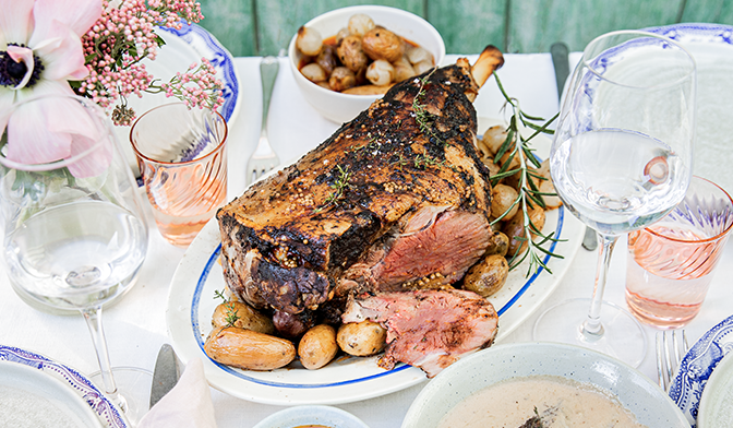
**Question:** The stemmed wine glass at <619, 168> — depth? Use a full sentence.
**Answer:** The scene depth at the stemmed wine glass at <619, 168> is 64.8 cm.

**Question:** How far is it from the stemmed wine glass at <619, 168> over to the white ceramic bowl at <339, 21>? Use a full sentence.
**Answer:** The real-world distance between the stemmed wine glass at <619, 168> and the white ceramic bowl at <339, 21> is approximately 39.7 cm.

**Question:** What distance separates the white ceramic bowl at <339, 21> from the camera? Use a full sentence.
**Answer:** The white ceramic bowl at <339, 21> appears at a camera distance of 95.8 cm.

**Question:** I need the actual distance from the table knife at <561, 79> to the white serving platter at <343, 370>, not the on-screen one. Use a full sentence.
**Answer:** Measured in 3D, the distance from the table knife at <561, 79> to the white serving platter at <343, 370> is 40.0 cm.

